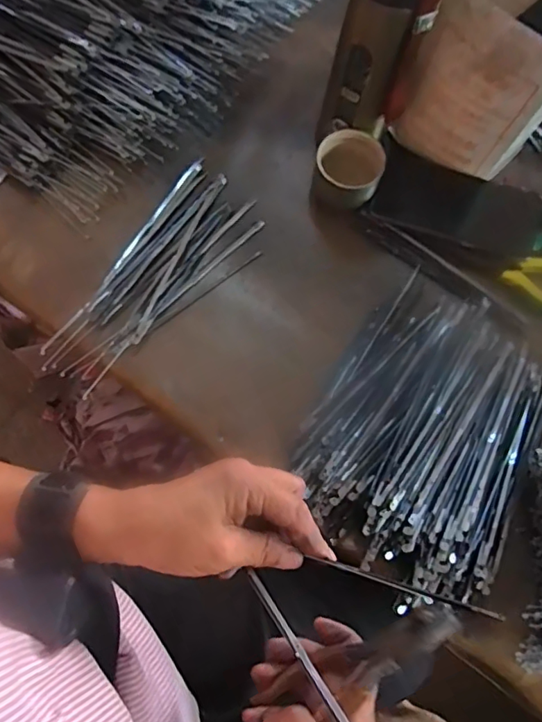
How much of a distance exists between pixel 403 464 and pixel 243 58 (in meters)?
0.43

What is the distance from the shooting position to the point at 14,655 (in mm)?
239

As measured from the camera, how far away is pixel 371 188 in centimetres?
52.5

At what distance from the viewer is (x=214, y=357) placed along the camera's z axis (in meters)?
0.50

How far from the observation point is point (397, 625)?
310mm

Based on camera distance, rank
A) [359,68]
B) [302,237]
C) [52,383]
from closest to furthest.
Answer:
[359,68]
[302,237]
[52,383]

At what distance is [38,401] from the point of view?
1.09 m

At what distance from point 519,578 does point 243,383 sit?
0.29 meters

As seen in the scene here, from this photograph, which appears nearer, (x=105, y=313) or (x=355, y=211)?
(x=105, y=313)

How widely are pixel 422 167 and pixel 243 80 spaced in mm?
210

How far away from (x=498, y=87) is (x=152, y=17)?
1.055ft

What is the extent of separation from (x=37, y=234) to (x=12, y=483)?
0.29 meters

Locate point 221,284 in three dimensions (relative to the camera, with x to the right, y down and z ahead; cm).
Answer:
(-4.9, -7.1, 51.5)

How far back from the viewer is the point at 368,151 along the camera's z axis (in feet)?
1.75

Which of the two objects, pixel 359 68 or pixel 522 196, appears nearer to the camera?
pixel 359 68

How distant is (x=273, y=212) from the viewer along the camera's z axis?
1.793ft

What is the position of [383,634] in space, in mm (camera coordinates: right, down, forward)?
(67, 166, 311)

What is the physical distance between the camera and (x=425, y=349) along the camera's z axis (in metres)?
0.48

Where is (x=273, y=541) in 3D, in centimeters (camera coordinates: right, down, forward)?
(0.1, 10.9, 30.8)

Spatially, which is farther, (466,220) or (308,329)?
(466,220)

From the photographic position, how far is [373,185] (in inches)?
20.68

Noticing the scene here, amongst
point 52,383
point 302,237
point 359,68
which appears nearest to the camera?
point 359,68

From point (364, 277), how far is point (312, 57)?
0.27 meters
